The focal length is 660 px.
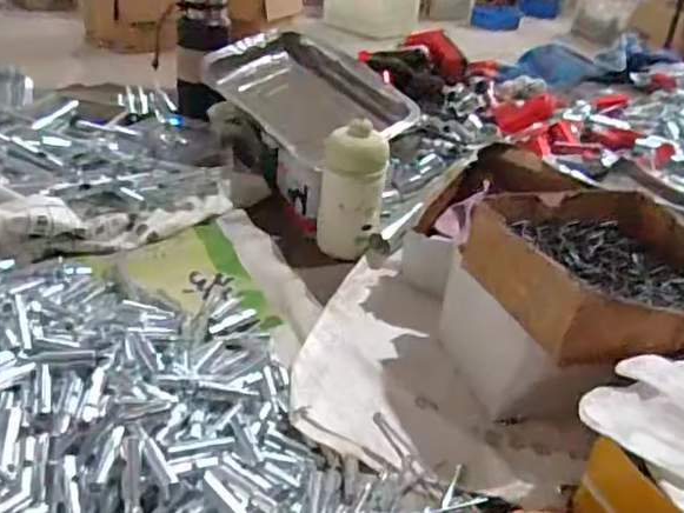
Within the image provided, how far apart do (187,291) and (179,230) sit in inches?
4.28

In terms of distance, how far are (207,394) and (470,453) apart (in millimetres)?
199

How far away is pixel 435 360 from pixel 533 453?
13.5cm

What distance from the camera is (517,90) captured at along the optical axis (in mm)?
1301

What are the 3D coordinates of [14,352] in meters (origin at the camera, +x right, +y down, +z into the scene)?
(-0.222, 0.065, 0.433)

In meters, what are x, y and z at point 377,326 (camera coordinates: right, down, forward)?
(0.034, 0.067, 0.635)

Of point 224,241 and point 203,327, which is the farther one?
point 224,241

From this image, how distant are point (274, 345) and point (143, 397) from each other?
16.8cm

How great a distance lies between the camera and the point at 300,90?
2.905 feet

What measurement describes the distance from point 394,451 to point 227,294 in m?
0.243

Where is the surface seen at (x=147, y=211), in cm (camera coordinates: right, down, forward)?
(-21.7, -5.1, 72.1)

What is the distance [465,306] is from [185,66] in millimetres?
656

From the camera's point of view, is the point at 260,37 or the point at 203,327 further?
the point at 260,37

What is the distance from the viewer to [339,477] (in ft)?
1.520

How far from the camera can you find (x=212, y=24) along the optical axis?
1.001 meters

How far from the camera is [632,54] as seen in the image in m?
2.083

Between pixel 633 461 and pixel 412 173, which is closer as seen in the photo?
pixel 633 461

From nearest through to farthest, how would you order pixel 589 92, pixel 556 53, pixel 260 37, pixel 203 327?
pixel 203 327 < pixel 260 37 < pixel 589 92 < pixel 556 53

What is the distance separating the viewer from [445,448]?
0.496 meters

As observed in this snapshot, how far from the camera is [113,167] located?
71.8 cm

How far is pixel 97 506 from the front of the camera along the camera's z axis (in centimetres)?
37.8

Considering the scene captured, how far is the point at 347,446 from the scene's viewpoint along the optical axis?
0.488 m

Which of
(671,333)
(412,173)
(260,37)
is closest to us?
(671,333)
